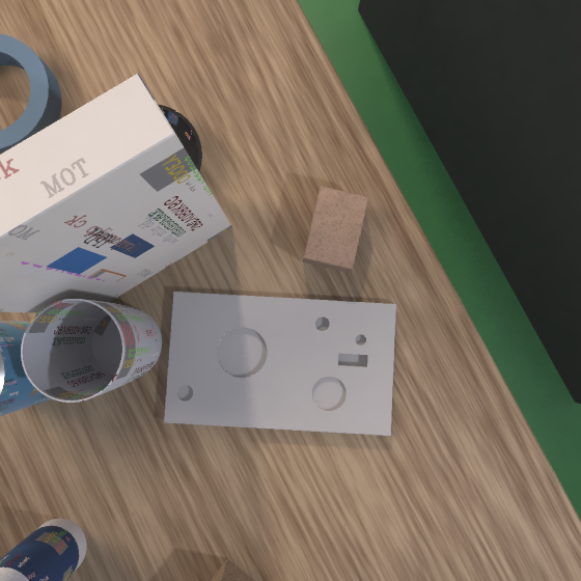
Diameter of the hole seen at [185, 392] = 1.4 cm
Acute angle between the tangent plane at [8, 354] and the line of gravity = 0 deg
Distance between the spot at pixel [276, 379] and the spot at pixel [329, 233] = 13.6 cm
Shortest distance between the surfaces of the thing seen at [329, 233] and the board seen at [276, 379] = 2.6 cm
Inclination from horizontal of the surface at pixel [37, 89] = 0 deg
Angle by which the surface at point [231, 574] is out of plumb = 0 deg
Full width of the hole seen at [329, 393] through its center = 3.0 cm
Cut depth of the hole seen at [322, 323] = 0.6 cm
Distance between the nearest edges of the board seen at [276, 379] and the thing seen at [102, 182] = 2.4 cm
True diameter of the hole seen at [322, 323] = 1.3 cm
